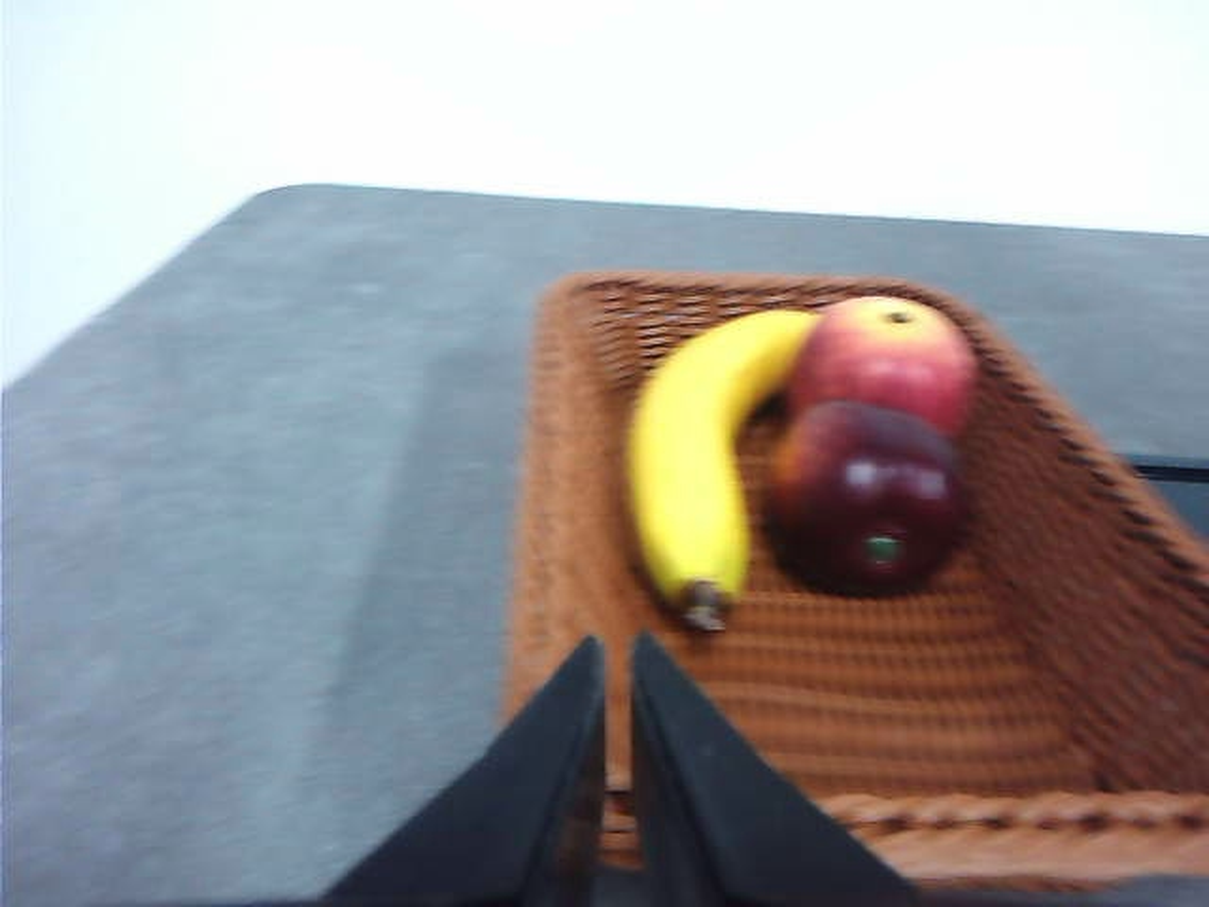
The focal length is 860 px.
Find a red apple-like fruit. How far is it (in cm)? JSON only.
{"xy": [883, 350], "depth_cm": 31.6}
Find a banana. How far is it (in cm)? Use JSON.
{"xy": [703, 392], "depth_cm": 32.4}
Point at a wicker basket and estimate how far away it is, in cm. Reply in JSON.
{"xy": [1002, 722], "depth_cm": 25.3}
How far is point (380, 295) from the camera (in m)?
0.506
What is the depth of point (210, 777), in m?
0.231
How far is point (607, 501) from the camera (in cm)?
30.4
